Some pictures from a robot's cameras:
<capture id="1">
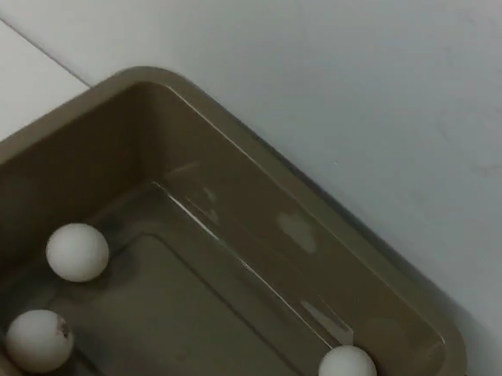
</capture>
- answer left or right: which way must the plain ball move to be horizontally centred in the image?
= right
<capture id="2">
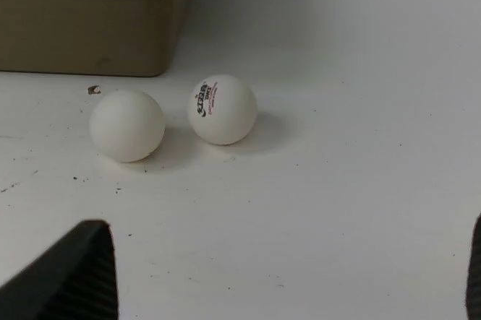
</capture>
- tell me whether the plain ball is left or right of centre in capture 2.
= left
